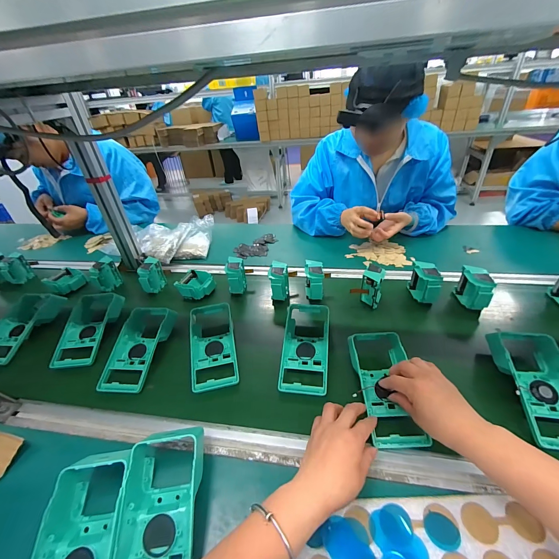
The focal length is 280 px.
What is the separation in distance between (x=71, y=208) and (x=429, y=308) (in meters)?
1.327

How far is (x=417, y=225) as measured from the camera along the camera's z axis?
0.873 m

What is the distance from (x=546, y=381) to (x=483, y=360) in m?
0.083

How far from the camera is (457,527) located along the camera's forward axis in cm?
30.4

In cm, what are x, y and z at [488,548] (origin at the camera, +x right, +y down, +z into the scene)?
(21.8, 28.0, 28.9)

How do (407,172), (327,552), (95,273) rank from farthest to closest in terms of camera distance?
(407,172)
(95,273)
(327,552)

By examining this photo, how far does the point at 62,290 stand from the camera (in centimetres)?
77.9

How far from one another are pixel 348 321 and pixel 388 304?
111 mm

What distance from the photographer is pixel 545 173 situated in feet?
2.847

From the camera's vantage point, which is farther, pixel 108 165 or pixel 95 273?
pixel 108 165

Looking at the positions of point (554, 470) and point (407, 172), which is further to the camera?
point (407, 172)

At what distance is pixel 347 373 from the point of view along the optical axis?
1.650 feet

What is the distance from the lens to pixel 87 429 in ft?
1.455

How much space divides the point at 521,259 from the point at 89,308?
1.232 m

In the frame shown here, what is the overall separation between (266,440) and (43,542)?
261 millimetres

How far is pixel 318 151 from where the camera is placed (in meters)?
0.950

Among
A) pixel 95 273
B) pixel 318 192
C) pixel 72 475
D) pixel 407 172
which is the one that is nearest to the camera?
pixel 72 475

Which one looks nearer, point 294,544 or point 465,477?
point 294,544

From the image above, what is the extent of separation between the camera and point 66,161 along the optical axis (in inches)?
39.45

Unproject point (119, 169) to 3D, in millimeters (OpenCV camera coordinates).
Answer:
(-626, -430, 1090)

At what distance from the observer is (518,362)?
504mm

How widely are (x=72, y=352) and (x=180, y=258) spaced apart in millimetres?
370

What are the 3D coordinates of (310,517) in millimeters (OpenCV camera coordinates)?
(30, 229, 268)
